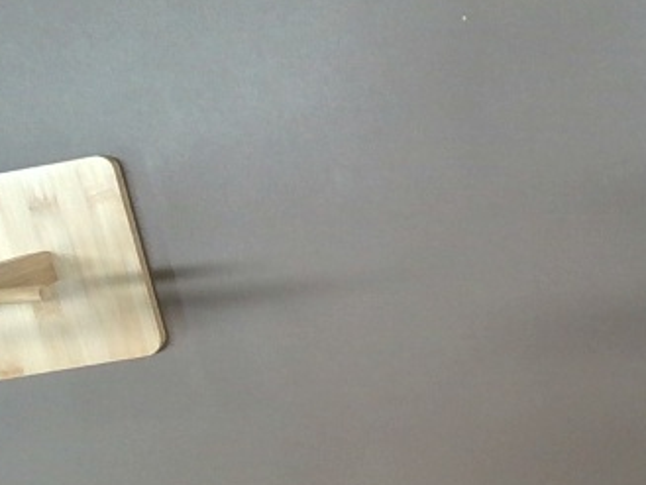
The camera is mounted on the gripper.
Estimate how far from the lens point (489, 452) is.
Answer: About 62 cm.
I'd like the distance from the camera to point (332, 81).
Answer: About 59 cm.
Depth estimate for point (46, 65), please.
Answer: About 63 cm.
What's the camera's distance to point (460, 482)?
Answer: About 63 cm.
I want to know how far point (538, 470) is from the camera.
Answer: About 61 cm.
